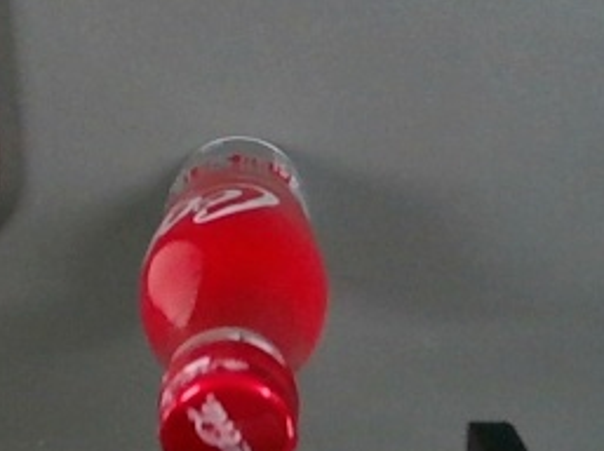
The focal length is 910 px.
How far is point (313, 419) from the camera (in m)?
0.372
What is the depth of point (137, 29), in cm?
34.4
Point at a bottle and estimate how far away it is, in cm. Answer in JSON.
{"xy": [231, 271], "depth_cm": 22.1}
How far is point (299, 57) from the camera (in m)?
0.347
